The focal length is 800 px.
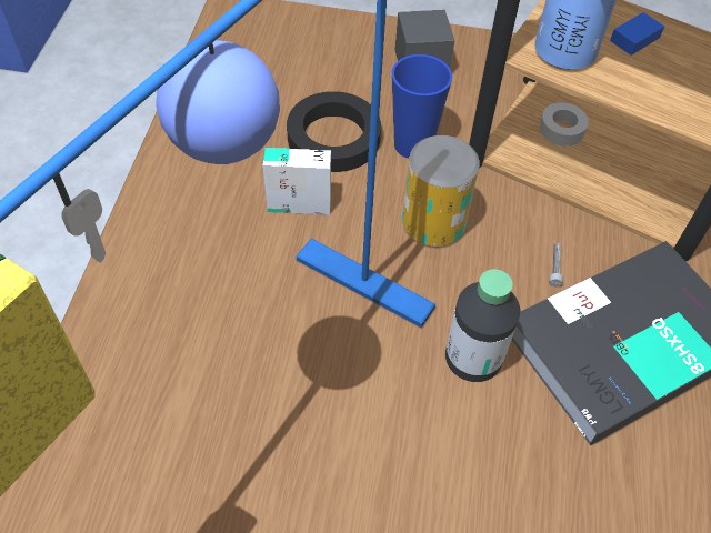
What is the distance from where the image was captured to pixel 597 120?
1.021 metres

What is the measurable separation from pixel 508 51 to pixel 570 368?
0.336 metres

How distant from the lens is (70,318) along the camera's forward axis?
0.838 m

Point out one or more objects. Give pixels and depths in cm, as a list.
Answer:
- book (630, 340): 80.5 cm
- ball (220, 104): 41.7 cm
- can (439, 190): 82.1 cm

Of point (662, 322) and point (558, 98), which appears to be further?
point (558, 98)

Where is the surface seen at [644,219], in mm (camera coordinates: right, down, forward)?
(341, -56, 927)

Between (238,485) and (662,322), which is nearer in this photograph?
(238,485)

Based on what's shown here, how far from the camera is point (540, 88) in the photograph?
1.053 metres

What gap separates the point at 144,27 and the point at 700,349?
1738 millimetres

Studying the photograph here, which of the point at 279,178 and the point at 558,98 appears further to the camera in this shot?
the point at 558,98

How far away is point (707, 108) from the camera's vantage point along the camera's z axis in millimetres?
815

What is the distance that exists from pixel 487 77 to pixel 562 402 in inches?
13.97

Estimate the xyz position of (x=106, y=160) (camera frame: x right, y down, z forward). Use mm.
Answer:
(-565, -241, 1832)

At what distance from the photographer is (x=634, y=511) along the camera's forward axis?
73.1cm

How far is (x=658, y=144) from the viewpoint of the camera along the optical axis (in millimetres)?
998

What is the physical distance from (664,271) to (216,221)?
1.651ft

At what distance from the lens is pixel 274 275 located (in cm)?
87.5

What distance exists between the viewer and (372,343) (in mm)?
829
